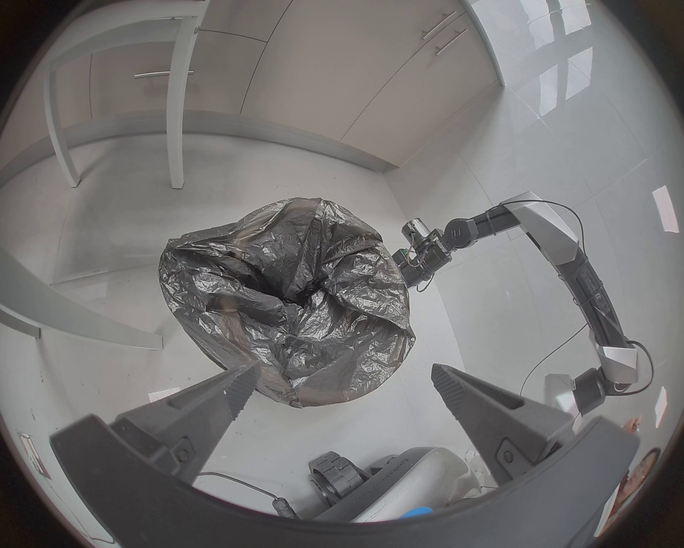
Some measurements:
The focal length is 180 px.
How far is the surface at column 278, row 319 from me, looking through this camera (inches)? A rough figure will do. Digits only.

6

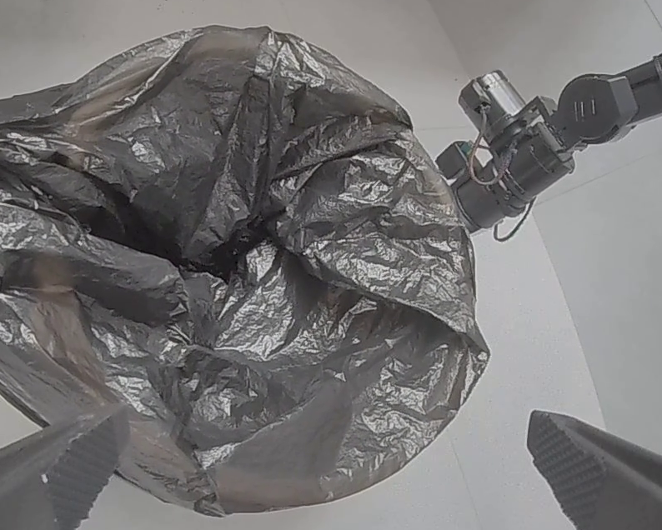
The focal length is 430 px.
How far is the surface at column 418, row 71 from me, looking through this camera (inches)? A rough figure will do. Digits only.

30

